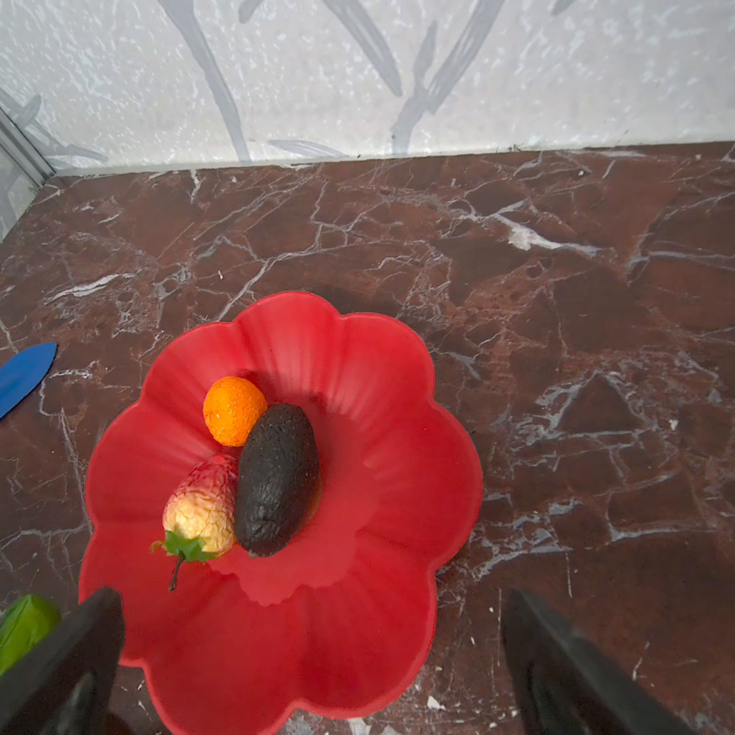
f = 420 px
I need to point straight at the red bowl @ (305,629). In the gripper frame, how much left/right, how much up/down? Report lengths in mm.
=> right 1mm; down 145mm
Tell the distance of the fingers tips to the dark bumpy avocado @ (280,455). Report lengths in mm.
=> 165mm
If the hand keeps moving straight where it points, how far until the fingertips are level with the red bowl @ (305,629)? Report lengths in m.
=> 0.089m
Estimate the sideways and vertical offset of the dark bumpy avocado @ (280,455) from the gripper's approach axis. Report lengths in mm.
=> left 14mm; down 74mm
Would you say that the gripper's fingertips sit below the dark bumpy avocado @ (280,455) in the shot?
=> yes
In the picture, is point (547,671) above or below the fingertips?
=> below
